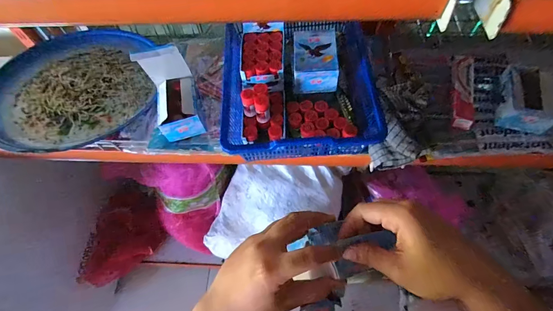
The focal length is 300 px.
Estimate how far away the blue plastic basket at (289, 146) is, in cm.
55.0
